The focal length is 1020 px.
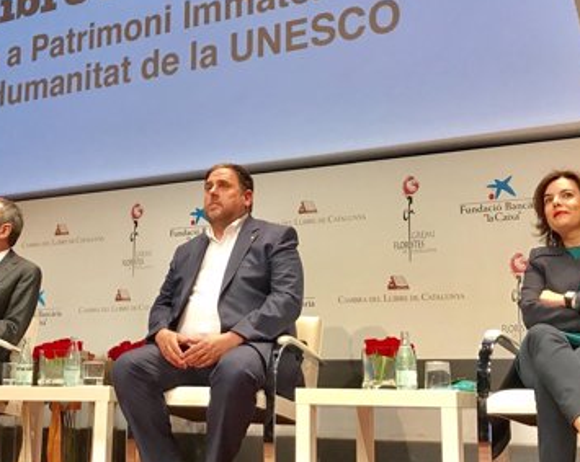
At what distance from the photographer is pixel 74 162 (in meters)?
4.98

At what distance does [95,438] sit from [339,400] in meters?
0.85

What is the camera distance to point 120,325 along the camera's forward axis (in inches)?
189

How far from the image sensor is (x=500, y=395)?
2827 mm

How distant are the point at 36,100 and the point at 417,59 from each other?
6.80ft

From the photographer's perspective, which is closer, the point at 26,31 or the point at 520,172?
the point at 520,172

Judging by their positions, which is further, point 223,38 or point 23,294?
point 223,38

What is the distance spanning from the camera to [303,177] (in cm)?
437

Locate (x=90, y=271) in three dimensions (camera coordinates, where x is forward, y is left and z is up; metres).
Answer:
(4.93, 0.97, -0.20)

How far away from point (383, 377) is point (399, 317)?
98 cm

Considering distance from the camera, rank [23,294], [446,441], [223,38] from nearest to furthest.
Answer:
[446,441], [23,294], [223,38]

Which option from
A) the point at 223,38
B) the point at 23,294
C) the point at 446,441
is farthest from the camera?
the point at 223,38

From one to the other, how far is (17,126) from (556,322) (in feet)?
10.6

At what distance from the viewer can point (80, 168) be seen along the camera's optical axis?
4.95 metres

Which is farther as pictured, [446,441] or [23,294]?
[23,294]

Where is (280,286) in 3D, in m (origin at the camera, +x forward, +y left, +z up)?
(3.45, 0.03, -0.19)

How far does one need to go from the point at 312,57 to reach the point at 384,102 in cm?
40

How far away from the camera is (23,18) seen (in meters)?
5.28

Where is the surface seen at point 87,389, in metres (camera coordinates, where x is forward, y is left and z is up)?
(3.36, 0.67, -0.52)

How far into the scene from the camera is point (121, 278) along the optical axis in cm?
483

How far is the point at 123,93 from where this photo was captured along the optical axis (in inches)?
192

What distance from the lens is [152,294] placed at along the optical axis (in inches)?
186

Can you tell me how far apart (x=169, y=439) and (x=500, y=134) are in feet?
5.69
